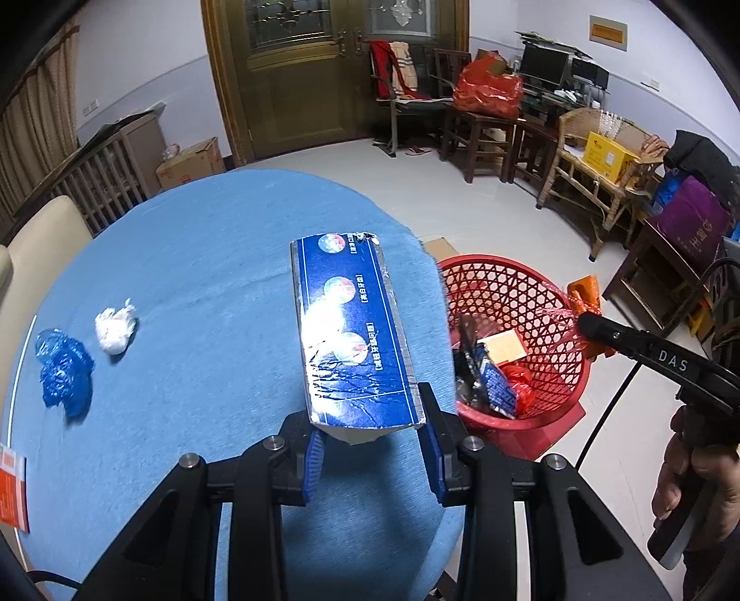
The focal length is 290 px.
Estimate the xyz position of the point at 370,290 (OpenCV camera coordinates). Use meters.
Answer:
(0.001, -0.011, 0.114)

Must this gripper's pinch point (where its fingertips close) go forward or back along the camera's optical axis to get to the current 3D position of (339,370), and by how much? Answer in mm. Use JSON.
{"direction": "back", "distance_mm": 35}

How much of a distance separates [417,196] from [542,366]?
1.43 meters

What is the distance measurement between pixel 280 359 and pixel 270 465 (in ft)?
0.56

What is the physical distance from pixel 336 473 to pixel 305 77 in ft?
8.54

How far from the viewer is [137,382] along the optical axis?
218mm

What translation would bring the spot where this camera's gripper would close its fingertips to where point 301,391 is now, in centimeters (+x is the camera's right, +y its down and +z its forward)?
(-5.2, 2.3, 8.1)

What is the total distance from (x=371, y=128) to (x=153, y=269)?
2545mm

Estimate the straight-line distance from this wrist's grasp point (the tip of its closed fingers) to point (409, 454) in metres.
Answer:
0.08

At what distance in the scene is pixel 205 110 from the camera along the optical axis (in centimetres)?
155.0

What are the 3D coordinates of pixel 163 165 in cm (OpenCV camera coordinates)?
(-153.3, -114.2, 149.2)

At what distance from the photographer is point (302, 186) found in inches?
16.57

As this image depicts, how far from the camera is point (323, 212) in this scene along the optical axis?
1.186 feet

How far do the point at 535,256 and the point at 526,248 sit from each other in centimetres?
6.4

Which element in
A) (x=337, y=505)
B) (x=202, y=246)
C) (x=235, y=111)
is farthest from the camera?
(x=235, y=111)

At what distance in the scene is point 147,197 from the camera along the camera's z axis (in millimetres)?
1397

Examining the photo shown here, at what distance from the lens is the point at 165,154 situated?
60.77 inches

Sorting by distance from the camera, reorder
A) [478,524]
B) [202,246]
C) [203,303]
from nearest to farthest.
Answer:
[478,524]
[203,303]
[202,246]

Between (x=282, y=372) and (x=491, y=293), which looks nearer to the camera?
(x=282, y=372)

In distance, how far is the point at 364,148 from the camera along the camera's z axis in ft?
6.83

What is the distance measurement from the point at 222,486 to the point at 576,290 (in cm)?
25.2

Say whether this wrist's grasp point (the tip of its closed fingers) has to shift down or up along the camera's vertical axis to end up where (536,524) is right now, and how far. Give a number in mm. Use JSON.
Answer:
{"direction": "down", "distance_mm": 20}

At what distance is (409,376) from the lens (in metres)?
0.10

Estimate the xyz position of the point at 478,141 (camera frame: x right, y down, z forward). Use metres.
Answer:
(0.683, -1.089, 1.417)

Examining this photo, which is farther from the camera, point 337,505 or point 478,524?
point 337,505

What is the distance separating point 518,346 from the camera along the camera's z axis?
1.207ft

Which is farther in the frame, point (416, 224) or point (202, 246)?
point (416, 224)
